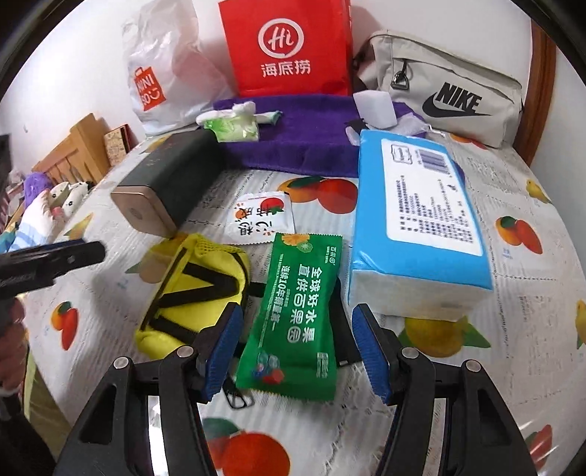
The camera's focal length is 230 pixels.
Query: What distance separates the yellow pouch @ (192,290) from the camera?
Result: About 15.3 cm
Query: Find the difference in distance from the camera, the white Miniso bag @ (159,82) versus point (195,316).
Result: About 17.2 cm
Query: Of the two, the green snack packet @ (296,316) and the green tissue pack @ (233,126), which one is farther back?
Result: The green tissue pack
Query: How far from the camera would you say the white sponge @ (376,108) is?
Result: About 25.7 cm
Query: Of the blue tissue pack @ (419,215) and the beige Nike pouch @ (441,85), which is a longer way from the camera?
Result: The beige Nike pouch
